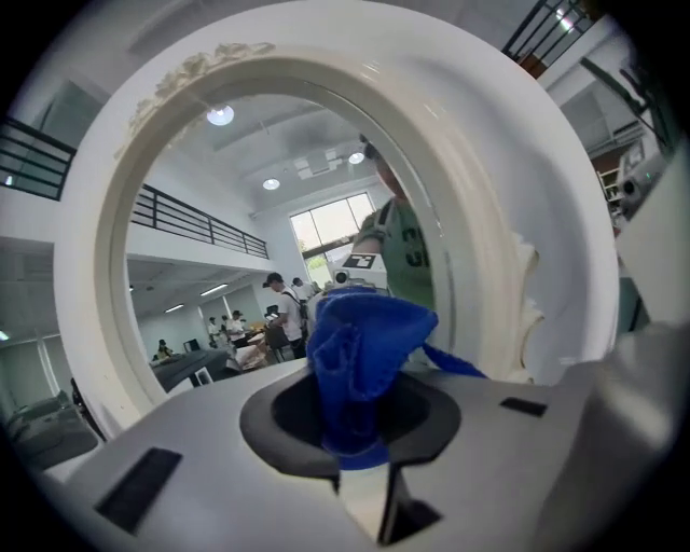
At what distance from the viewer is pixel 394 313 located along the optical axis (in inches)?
3.31

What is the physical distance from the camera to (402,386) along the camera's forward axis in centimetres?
6.8

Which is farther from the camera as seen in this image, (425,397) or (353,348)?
(353,348)

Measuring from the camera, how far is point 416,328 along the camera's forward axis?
0.259ft

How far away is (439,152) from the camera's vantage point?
92mm

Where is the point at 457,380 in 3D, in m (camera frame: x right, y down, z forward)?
(0.053, 0.049, 0.060)

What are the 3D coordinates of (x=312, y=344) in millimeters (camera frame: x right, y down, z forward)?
(-18, 39, 88)

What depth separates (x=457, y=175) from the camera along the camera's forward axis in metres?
0.090

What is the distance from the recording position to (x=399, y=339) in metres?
0.078

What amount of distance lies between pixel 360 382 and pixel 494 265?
4.49 inches

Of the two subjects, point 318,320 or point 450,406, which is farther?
point 318,320

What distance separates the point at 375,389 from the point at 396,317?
39 millimetres

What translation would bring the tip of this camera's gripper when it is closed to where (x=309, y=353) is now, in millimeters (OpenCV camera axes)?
(-27, -10, -24)

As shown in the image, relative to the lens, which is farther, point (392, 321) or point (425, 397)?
point (392, 321)

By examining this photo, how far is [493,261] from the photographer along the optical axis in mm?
89

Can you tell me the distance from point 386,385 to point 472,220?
0.116 metres

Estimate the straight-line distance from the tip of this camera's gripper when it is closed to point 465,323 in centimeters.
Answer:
8.5

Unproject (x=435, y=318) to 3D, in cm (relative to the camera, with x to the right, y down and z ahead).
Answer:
(4.9, 2.3, 8.0)

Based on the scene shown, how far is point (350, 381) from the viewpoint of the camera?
0.073m

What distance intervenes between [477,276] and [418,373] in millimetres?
76

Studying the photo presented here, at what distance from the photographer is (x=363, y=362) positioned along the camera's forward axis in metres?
0.076

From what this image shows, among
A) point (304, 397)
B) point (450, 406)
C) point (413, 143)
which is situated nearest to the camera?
point (450, 406)

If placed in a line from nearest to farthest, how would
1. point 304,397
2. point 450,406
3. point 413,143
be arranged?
point 450,406 → point 304,397 → point 413,143

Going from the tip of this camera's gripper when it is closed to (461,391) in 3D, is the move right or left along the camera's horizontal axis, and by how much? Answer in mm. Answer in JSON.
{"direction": "right", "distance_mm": 41}

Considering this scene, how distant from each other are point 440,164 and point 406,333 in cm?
11.7

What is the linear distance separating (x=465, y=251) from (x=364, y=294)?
79mm
